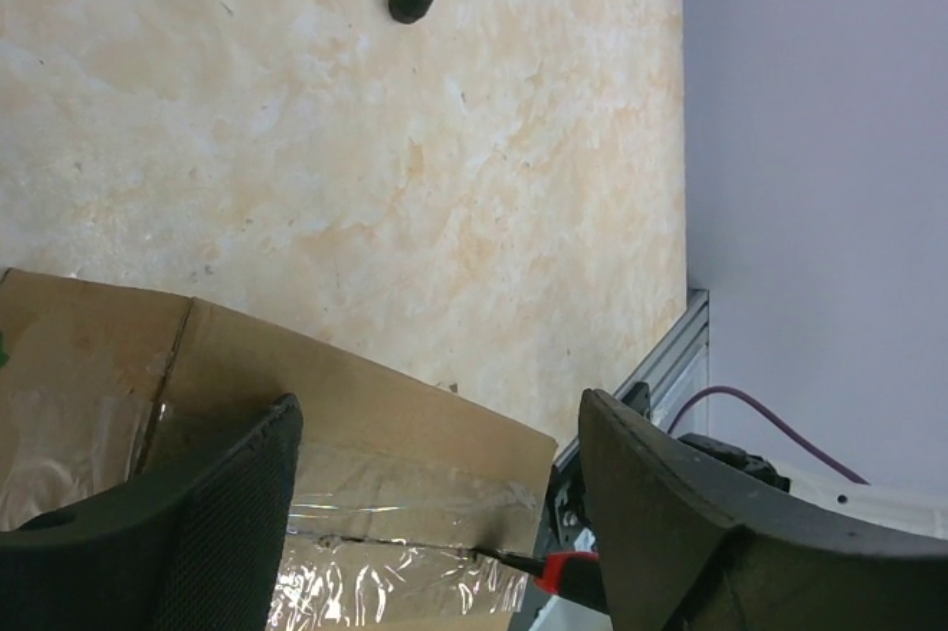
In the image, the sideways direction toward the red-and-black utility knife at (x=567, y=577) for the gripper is right.
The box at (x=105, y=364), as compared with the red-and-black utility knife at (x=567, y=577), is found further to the left in the image.
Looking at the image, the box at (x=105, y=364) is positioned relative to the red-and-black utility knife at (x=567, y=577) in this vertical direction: up.
